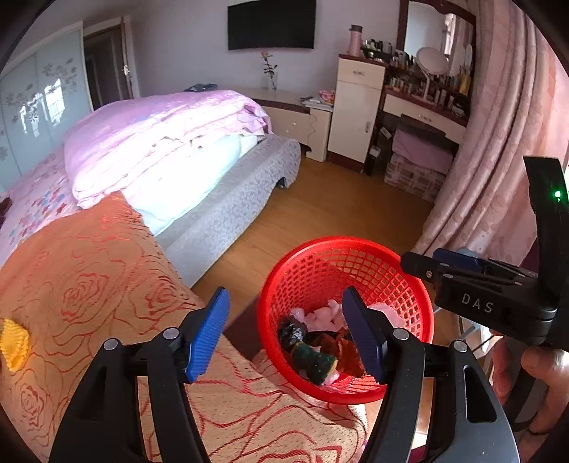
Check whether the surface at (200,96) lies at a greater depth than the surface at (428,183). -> nope
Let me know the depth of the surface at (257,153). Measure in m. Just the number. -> 0.959
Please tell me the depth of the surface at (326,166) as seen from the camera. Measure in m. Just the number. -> 1.467
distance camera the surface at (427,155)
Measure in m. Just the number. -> 1.123
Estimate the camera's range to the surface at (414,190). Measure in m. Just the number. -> 1.274
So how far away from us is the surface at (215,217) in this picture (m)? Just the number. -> 0.773
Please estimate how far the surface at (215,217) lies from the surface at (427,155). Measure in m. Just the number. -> 1.307
